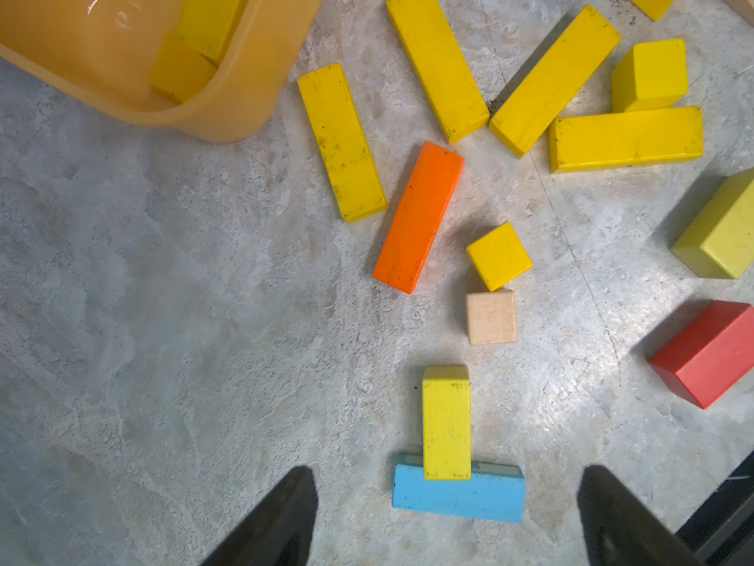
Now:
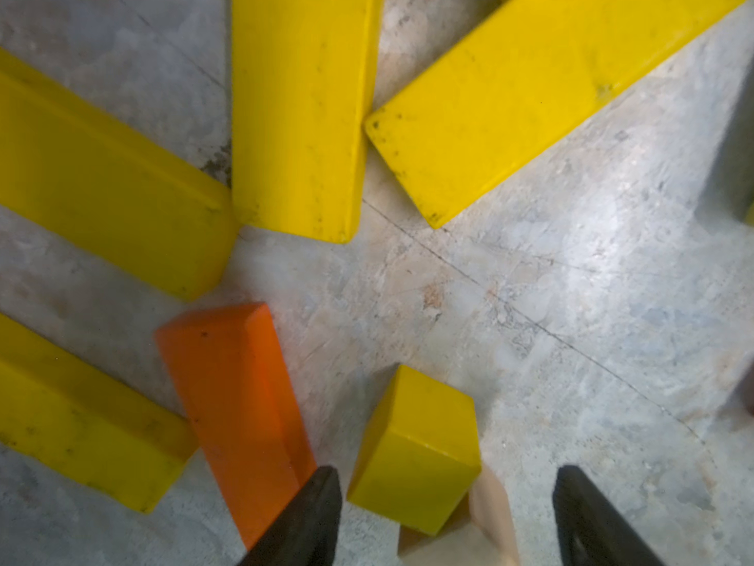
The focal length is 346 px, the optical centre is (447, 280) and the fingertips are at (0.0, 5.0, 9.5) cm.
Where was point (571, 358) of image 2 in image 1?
[576, 273]
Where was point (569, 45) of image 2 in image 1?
[631, 136]
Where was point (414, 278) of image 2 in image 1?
[529, 192]
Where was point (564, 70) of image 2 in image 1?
[627, 143]
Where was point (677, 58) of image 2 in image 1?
[664, 168]
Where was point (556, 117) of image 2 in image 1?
[618, 155]
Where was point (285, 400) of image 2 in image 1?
[441, 209]
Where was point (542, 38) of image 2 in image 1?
[624, 128]
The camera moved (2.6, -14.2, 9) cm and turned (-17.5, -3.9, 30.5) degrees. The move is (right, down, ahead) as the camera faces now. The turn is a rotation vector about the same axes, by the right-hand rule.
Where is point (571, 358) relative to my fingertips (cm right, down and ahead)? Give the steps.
In image 1: (576, 273)
Lens distortion: small
With the camera's turn undone = (576, 273) rotated by (17.5, 3.9, -30.5) degrees = (561, 85)
Shift in y = 85 - 358 = -273 px
Pixels from centre = 85 - 280 = -195 px
Depth = (focal length * move down - pixels from centre * move ahead) / shift = (346 * (-14.2) - (-195) * 9) / (-273) = (-4913.2 - (-1755)) / (-273) = -3158.2 / (-273) = 11.6 cm
Right of the camera ~ 4.1 cm
Down from the camera ~ 2.4 cm
From the fingertips = (right, down, depth) - fingertips = (4.1, 2.4, 11.6) - (0.0, 5.0, 9.5) = (4.1, -2.6, 2.1) cm
Would closing now pinch that exact spot? no
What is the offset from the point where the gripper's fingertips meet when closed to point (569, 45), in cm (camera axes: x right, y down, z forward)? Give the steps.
In image 1: (631, 136)
Lens distortion: small, but non-square pixels can throw off triangulation
Estimated depth ~ 7.6 cm
Right of the camera ~ 2.7 cm
Down from the camera ~ -4.8 cm
From the fingertips = (right, down, depth) - fingertips = (2.7, -4.8, 7.6) - (0.0, 5.0, 9.5) = (2.7, -9.8, -1.9) cm
Would closing now pinch that exact spot? no
